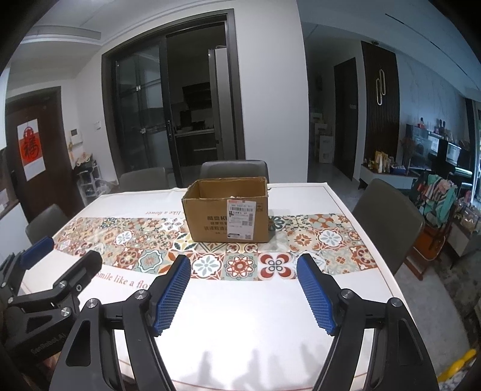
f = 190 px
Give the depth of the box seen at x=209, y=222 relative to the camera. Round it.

around 0.51 m

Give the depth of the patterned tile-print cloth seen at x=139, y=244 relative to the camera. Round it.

around 0.55 m

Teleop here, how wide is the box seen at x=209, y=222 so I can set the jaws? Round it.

around 0.23 m

